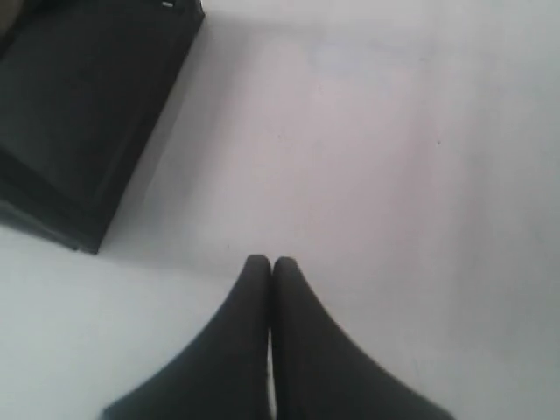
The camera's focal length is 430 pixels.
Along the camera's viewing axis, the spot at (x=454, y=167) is 0.36 meters out.
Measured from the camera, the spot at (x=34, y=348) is 0.32 meters away.
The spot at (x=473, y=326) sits 0.31 meters from the camera.
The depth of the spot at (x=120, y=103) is 0.38 meters.
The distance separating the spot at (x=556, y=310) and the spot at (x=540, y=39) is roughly 0.26 meters.
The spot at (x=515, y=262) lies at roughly 0.33 meters from the camera.
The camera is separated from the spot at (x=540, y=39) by 0.41 meters.
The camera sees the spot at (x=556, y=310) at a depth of 0.31 meters.
